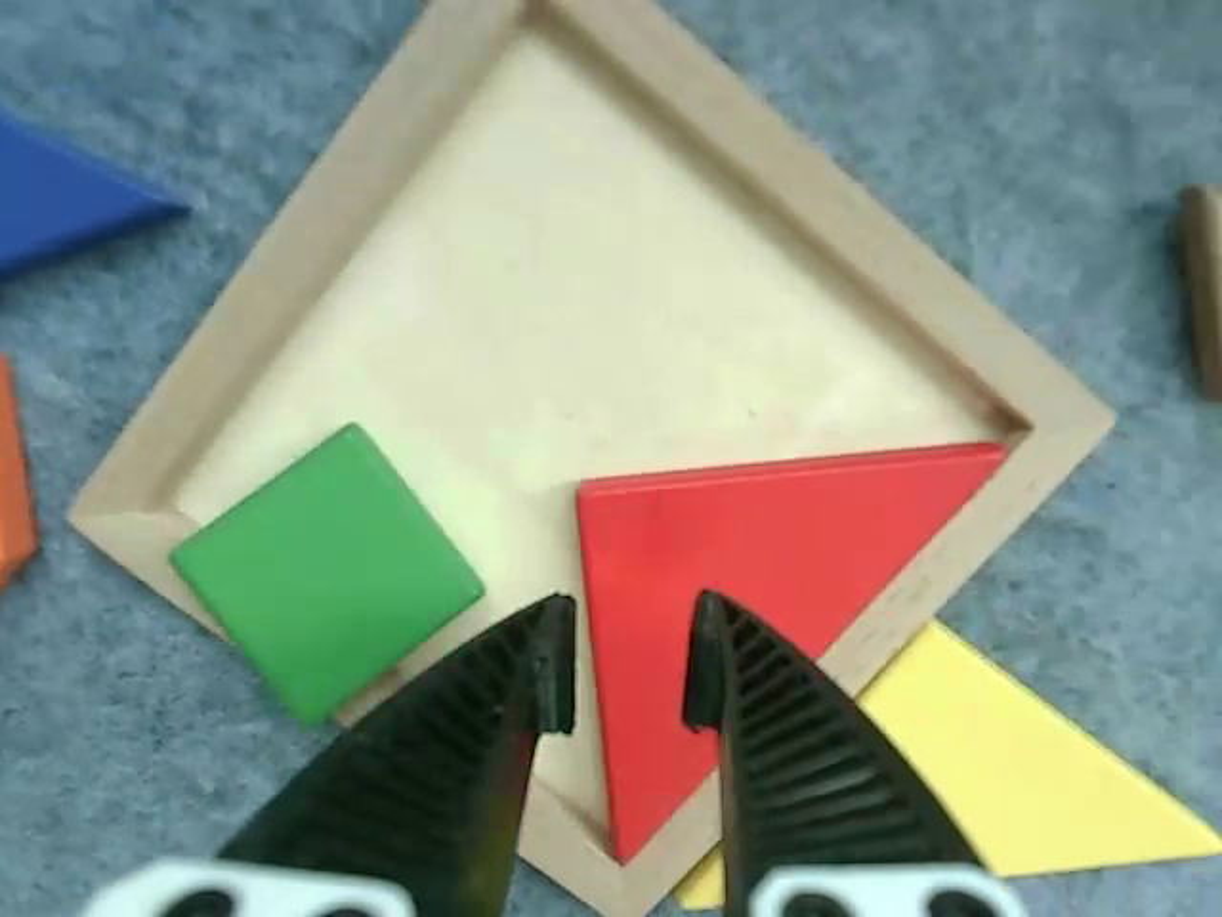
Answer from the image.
Looking at the gripper camera image, is the green square at 329,566 wider than 2 cm? Format: JSON
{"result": true}
Looking through the camera, how would the red triangle at 764,545 have to move, left/right, up/down and forward/back, to end up at the square wooden tray at 289,258? Use cm. Use signs: + is right and up and forward. Format: JSON
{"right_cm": -7.5, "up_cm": 4.5, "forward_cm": -0.5}
When the red triangle at 764,545 is moved to the yellow triangle at 993,755, does it go right or left in the photo? Format: JSON
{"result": "right"}
The green square at 329,566 is the destination. Which way should the red triangle at 764,545 be pushed: left or right? Format: JSON
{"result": "left"}
